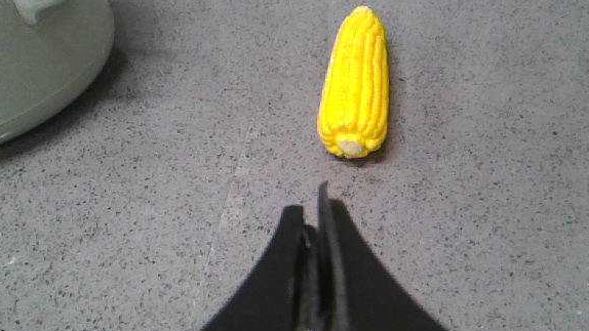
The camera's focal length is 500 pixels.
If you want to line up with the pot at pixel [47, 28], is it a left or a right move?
left
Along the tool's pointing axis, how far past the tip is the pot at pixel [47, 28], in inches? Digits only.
10.6
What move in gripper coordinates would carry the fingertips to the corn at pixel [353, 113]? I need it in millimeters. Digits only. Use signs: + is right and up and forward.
29, -59, 230
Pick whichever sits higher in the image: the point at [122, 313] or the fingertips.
the fingertips
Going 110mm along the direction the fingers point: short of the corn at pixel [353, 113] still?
yes
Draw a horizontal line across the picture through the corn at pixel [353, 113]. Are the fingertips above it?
no
